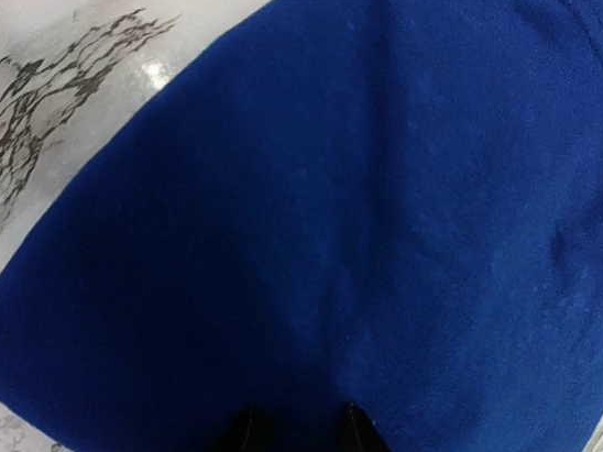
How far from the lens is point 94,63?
0.248ft

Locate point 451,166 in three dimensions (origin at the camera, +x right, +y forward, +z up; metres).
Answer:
(0.042, 0.096, 0.017)

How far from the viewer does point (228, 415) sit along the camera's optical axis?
8.7cm

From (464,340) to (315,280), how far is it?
2.02 inches

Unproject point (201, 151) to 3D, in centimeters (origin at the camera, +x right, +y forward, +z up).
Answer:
(-2.3, 8.3, 1.7)

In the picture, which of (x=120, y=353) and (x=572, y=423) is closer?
(x=120, y=353)

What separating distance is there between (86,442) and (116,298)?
4.6 centimetres

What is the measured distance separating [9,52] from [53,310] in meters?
0.068

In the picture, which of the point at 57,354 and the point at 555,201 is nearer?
the point at 57,354

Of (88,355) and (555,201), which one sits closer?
(88,355)

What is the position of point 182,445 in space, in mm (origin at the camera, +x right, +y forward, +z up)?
(-32, 85, -60)

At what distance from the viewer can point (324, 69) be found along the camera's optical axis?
0.289 ft

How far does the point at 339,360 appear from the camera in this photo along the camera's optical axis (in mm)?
93

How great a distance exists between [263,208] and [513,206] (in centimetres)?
7.6

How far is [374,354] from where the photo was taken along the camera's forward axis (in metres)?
0.095

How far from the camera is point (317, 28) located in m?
0.087

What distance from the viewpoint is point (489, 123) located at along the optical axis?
0.099 m

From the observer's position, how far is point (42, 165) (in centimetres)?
7.5

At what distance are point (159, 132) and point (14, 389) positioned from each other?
0.265 feet

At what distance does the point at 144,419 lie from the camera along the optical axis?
3.25 inches

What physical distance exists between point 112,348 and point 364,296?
0.065m
